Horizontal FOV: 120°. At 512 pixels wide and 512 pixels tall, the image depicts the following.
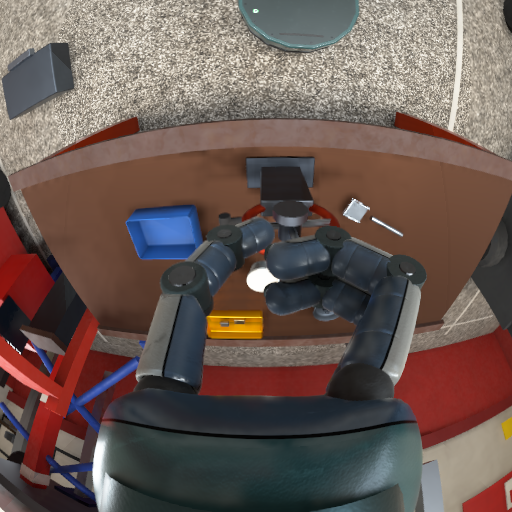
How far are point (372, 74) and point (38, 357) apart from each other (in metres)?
5.73

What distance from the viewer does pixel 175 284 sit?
79 mm

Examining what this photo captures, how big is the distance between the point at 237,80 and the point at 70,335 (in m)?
1.78

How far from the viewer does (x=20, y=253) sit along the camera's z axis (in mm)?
1529

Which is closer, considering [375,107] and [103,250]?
[103,250]

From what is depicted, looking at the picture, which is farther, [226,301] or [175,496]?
[226,301]

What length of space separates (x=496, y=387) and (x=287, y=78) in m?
4.90

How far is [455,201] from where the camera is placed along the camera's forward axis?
0.55m

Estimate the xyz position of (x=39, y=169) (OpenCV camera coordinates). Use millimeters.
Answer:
(-634, -253, 486)

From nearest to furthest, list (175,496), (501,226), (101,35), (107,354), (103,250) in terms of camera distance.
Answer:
1. (175,496)
2. (103,250)
3. (101,35)
4. (501,226)
5. (107,354)

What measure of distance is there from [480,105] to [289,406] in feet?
6.68

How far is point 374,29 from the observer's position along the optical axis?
2.588 ft

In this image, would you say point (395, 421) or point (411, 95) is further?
point (411, 95)

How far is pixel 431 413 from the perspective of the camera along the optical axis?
2.21 metres

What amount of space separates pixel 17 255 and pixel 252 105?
220.4 centimetres

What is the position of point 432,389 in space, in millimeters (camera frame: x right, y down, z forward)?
(2503, 1893, 2471)

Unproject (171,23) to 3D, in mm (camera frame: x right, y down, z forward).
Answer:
(-441, -1212, 810)

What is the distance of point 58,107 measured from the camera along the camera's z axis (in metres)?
1.03

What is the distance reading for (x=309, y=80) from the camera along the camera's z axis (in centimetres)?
103.5

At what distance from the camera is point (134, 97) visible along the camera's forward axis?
107.5cm

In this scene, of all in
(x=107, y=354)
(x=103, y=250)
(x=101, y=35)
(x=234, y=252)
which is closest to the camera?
(x=234, y=252)

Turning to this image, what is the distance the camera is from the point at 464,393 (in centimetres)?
226.9

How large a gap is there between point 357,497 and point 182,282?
0.247ft
